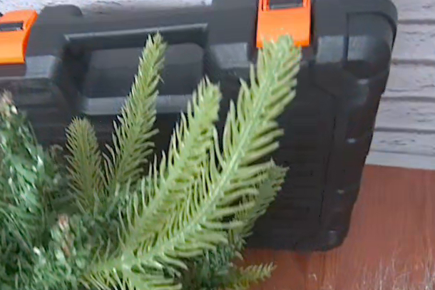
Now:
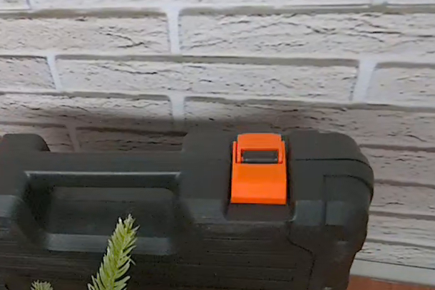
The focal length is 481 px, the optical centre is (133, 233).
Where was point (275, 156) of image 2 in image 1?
[300, 1]
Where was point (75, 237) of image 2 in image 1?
[110, 100]
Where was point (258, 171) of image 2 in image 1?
[283, 15]
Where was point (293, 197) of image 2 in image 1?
[316, 36]
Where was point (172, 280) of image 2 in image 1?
hidden
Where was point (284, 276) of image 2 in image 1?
[308, 127]
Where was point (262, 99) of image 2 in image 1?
out of view
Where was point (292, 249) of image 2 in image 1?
[316, 93]
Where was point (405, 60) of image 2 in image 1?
out of view
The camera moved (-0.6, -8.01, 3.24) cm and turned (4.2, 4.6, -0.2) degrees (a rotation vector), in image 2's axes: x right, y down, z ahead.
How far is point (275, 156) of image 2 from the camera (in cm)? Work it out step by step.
In image 1: (300, 1)
Lens distortion: small, but non-square pixels can throw off triangulation
Depth by eye ≈ 33.6 cm
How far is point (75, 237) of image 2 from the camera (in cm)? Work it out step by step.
In image 1: (110, 100)
Lens distortion: small, but non-square pixels can throw off triangulation
Depth by eye ≈ 38.7 cm
